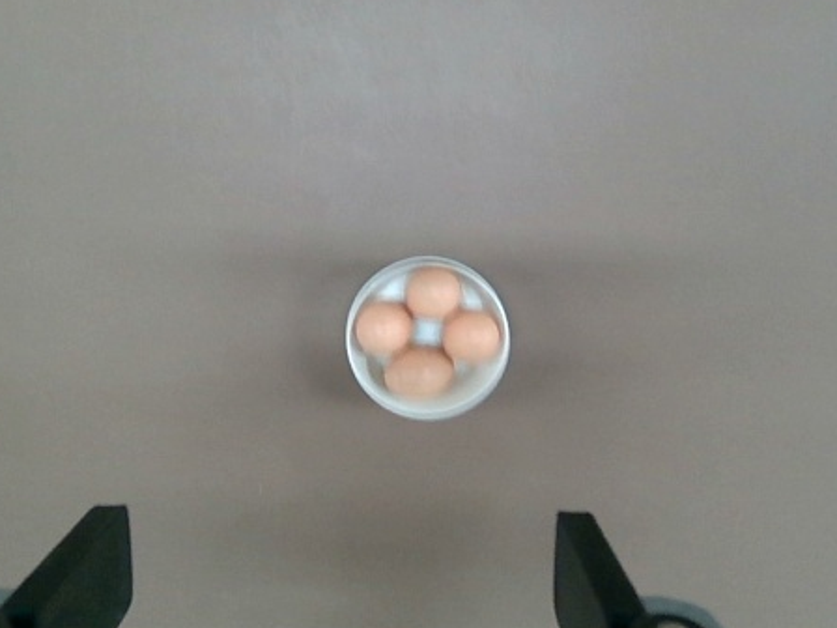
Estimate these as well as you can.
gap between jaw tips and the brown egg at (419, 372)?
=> Estimated at 14.8 inches.
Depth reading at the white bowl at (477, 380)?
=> I'd estimate 21.5 inches.
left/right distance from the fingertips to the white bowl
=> Probably 2.9 inches right.
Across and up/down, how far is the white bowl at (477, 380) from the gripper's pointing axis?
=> Go 2.9 inches right and 2.9 inches down.
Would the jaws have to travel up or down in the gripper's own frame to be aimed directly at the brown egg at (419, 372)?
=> You'd move down.
